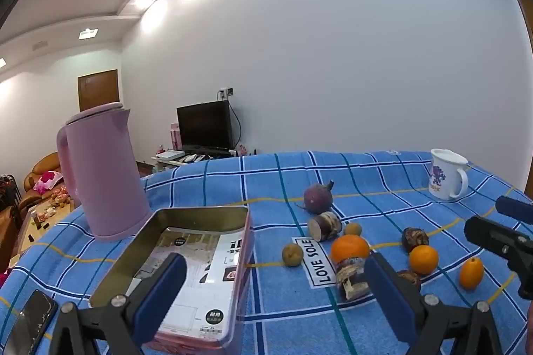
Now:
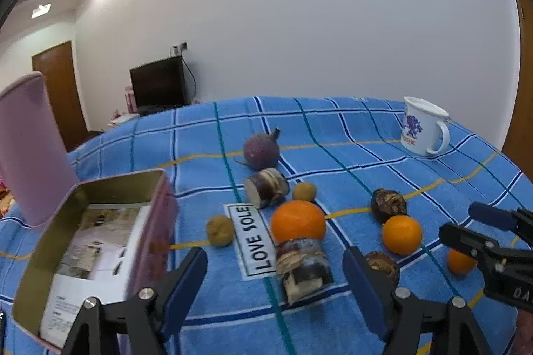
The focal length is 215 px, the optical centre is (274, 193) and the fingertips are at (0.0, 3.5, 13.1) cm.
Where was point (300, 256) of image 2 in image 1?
[354, 267]
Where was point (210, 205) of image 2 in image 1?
[280, 237]
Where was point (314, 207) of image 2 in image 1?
[361, 239]
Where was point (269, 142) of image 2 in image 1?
[325, 191]
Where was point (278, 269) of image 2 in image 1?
[338, 278]
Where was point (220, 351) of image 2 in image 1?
[294, 334]
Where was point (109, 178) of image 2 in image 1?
[190, 208]
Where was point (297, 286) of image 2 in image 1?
[353, 286]
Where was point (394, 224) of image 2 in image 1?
[418, 251]
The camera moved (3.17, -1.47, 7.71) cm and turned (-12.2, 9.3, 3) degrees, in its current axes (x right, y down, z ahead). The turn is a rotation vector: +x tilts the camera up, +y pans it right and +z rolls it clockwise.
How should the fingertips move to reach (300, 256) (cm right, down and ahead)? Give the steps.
Match in image 1: (354, 267)
Lens distortion: too large to triangulate
Estimated depth ≈ 13.6 cm
Right of the camera = (x - centre x) · depth / focal length = (300 - 274) · 13.6 / 215 = 1.6 cm
Down from the camera = (y - centre y) · depth / focal length = (256 - 193) · 13.6 / 215 = 4.0 cm
Offset = (right, down, depth) - fingertips = (1.6, 4.0, 13.6) - (0.0, 3.5, 13.1) = (1.6, 0.5, 0.5) cm
Between the fingers? yes
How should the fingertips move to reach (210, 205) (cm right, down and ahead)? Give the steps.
Match in image 1: (280, 237)
Lens distortion: too large to triangulate
Estimated depth ≈ 22.9 cm
Right of the camera ≈ -7.1 cm
Down from the camera ≈ 1.3 cm
Offset = (right, down, depth) - fingertips = (-7.1, 1.3, 22.9) - (0.0, 3.5, 13.1) = (-7.1, -2.2, 9.8) cm
Between the fingers? no
